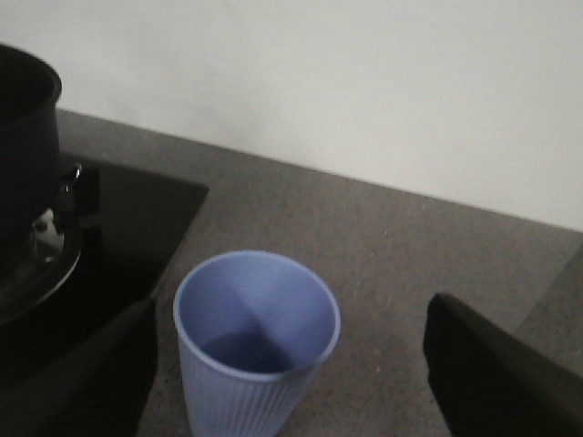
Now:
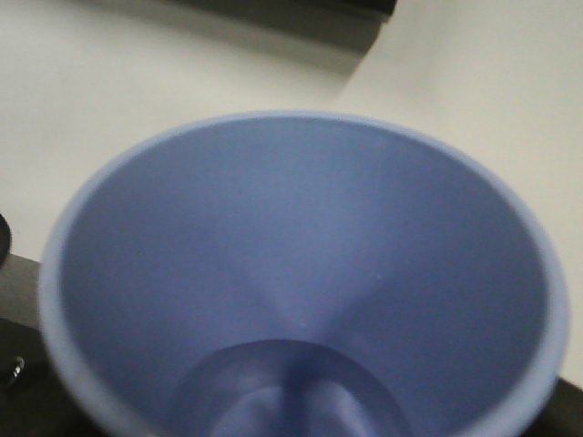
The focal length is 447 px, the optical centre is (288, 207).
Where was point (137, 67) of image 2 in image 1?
out of view
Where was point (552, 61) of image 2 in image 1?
out of view
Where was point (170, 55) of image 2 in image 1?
out of view
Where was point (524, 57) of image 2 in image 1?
out of view
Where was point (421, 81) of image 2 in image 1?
out of view
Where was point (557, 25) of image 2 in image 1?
out of view
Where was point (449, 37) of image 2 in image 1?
out of view
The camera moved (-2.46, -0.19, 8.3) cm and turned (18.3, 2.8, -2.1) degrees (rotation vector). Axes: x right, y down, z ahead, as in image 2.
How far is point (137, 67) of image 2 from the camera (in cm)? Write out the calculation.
Same point in image 1: out of view, so can't triangulate
Depth by eye ≈ 40.5 cm
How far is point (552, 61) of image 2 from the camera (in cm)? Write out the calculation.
Same point in image 1: out of view, so can't triangulate
Depth by eye ≈ 37.2 cm
